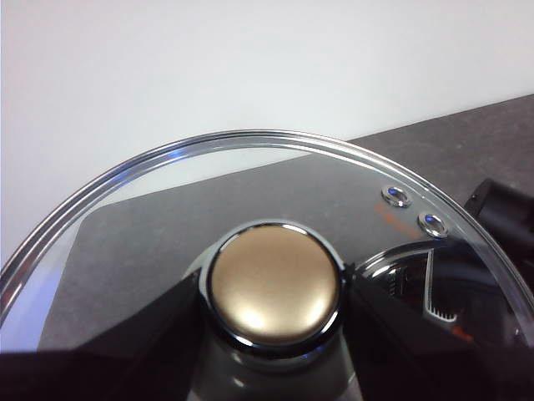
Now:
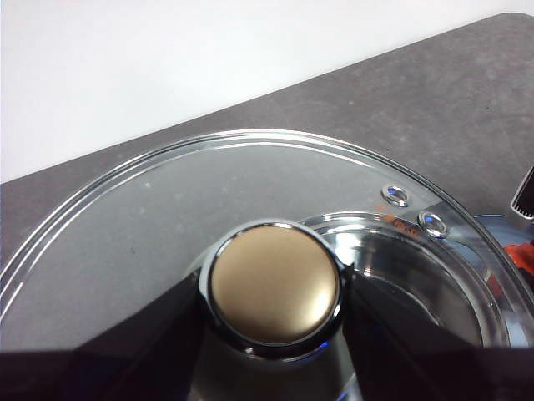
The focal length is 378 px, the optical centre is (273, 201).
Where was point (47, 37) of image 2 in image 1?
[200, 75]
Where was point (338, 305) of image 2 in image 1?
moved
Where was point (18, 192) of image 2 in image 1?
[156, 198]
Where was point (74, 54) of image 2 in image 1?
[218, 90]
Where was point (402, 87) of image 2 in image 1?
[515, 136]
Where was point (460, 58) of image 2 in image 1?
out of view
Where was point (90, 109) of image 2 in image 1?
hidden
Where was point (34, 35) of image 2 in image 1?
[191, 73]
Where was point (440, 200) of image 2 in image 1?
moved
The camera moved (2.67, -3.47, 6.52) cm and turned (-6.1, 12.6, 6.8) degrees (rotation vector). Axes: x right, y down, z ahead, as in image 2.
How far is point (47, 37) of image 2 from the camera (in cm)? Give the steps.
Same point in image 1: (200, 75)
Lens distortion: small
Corrected for the turn = (200, 75) rotated by (6.1, -12.6, -6.8) degrees = (84, 33)
Disparity in x = 84 - 47 = 37 px
Pixels from centre = 84 - 273 = -189 px
Depth = (focal length · move right - pixels from centre · move ahead) / disparity = (378 · 2.67 - (-189) · 6.52) / 37 = (1009.26 - (-1232.28)) / 37 = 2241.54 / 37 = 60.6 cm
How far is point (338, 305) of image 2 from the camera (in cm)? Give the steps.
Same point in image 1: it moved, so can't triangulate
Depth by eye ≈ 10.4 cm
